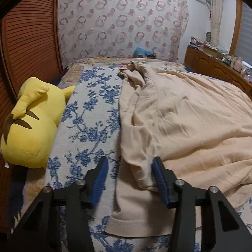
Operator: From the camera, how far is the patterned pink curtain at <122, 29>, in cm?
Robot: ~145.6 cm
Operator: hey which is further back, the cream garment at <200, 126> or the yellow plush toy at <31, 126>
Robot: the yellow plush toy
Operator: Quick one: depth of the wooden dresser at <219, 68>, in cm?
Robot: ~113.4 cm
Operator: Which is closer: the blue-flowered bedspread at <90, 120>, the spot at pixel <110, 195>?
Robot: the spot at pixel <110, 195>
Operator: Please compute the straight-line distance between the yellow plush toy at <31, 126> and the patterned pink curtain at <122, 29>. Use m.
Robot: ~1.954 m
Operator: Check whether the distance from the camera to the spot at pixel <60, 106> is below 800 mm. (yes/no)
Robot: yes
